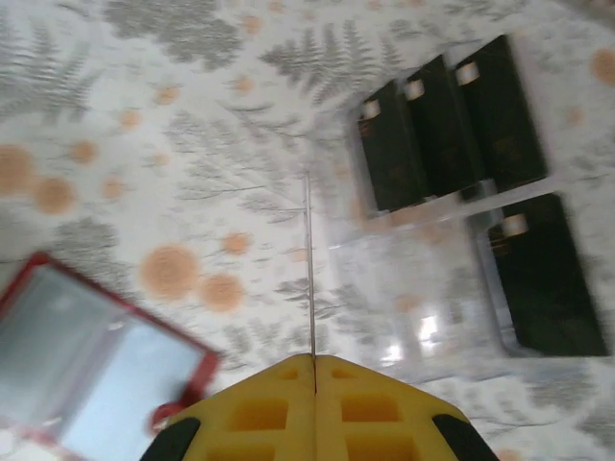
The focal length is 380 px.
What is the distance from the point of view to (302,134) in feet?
1.014

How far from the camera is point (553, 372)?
29.5 cm

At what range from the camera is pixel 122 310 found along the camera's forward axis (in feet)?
0.884

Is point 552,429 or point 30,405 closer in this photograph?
point 30,405

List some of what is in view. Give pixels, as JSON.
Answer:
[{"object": "single thin card", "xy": [310, 259]}, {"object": "clear plastic tiered rack", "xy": [404, 279]}]

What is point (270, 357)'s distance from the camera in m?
0.276

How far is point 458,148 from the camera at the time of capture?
220 mm

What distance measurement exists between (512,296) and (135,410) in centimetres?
25.4

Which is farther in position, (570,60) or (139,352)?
(570,60)

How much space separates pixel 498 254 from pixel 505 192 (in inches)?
1.44

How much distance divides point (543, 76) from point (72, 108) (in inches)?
16.10

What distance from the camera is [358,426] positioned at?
2.39 inches

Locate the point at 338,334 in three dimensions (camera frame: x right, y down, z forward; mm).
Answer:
(21, 79, 284)

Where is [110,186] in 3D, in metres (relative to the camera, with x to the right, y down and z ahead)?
(-0.154, -0.033, 0.286)

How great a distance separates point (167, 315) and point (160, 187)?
97 mm

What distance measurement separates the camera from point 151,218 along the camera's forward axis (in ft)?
0.936

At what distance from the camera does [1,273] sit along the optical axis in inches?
10.54
